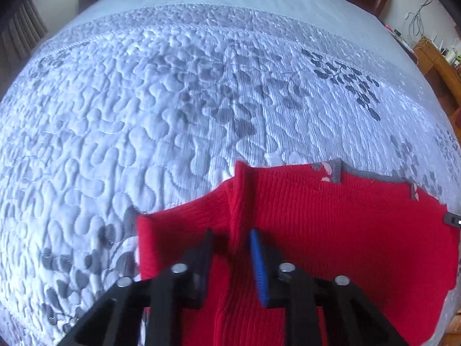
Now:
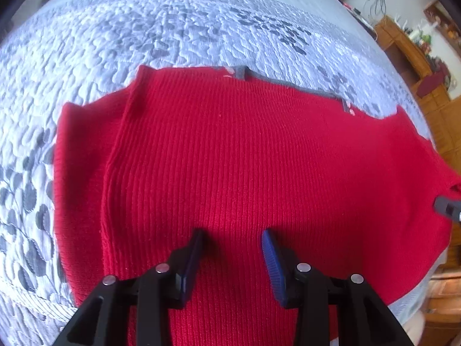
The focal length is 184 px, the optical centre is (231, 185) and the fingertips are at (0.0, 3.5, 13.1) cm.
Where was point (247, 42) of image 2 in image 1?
[330, 109]
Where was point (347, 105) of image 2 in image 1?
[414, 188]
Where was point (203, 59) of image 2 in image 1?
[294, 143]
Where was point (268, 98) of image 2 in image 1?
[358, 200]
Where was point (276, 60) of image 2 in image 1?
[359, 135]
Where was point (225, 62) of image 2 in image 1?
[316, 146]
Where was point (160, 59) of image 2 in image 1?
[247, 139]
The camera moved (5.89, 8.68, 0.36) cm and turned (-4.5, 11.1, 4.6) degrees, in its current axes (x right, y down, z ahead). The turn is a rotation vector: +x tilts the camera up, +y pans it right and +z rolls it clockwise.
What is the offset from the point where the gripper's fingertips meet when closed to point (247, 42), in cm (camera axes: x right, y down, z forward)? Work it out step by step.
In image 1: (330, 109)
Lens distortion: too large to triangulate
Depth: about 21.3 cm
Right of the camera: about 2.3 cm
Down from the camera: about -21.2 cm
Offset = (right, down, depth) - fingertips = (2.3, -21.2, 21.3) - (0.0, 3.5, 13.1) = (2.3, -24.7, 8.2) cm
Is that point where the fingertips would close? no
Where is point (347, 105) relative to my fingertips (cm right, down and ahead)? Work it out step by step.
In image 1: (414, 188)
Lens distortion: too large to triangulate
Depth: about 21.7 cm
Right of the camera: about 17.4 cm
Down from the camera: about -12.0 cm
Offset = (right, down, depth) - fingertips = (17.4, -12.0, 21.7) - (0.0, 3.5, 13.1) = (17.4, -15.5, 8.6) cm
Is that point where the fingertips would close? no
